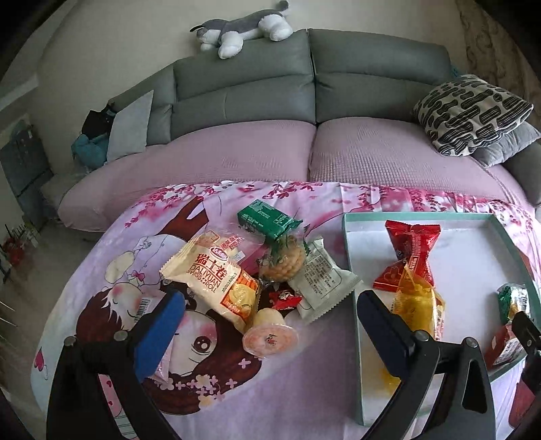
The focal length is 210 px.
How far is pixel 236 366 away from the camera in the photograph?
0.164m

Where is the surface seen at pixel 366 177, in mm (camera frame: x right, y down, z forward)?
(192, -110, 374)

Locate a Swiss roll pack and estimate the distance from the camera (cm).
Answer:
[213, 281], 17.0 cm

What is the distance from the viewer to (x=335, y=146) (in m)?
0.496

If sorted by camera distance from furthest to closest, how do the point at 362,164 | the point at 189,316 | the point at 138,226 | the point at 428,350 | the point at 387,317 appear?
the point at 362,164, the point at 138,226, the point at 189,316, the point at 387,317, the point at 428,350

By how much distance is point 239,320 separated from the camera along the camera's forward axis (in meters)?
0.185

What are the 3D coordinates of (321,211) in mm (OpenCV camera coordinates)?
(75, -32, 298)

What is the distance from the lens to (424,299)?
0.410ft

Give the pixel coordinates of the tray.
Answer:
(351, 257)

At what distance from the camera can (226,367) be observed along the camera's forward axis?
0.536 ft

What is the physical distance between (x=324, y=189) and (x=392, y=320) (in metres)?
0.294

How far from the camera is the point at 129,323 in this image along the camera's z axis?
200 mm

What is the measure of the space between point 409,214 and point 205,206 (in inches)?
12.68

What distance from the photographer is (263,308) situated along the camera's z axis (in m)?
0.189

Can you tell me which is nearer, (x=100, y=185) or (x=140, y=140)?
(x=100, y=185)

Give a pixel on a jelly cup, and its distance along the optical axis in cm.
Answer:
(270, 333), 15.8 cm

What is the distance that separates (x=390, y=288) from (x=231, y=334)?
0.545 feet

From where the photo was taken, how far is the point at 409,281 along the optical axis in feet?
0.477

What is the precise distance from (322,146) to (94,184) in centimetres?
104.6

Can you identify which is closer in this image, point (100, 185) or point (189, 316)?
point (189, 316)
